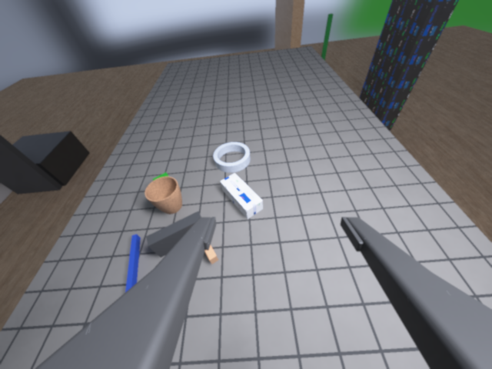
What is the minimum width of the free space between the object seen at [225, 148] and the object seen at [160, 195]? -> 119 mm
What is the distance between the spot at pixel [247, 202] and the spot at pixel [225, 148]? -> 213 mm
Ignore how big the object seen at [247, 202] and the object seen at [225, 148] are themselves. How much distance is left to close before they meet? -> 35 mm
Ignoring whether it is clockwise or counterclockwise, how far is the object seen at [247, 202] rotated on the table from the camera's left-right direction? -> 54°
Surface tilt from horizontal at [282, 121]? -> 0°
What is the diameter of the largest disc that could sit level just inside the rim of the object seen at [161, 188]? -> 63 mm
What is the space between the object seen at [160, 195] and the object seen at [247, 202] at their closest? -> 89 mm
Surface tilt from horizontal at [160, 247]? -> 90°
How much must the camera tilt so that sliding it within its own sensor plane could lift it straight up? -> 48°
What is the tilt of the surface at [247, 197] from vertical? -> 90°
